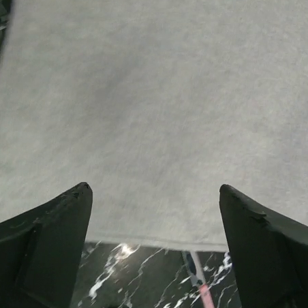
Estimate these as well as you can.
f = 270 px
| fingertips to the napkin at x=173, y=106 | 0.155 meters |
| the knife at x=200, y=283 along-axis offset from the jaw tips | 0.021 meters |
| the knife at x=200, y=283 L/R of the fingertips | right |
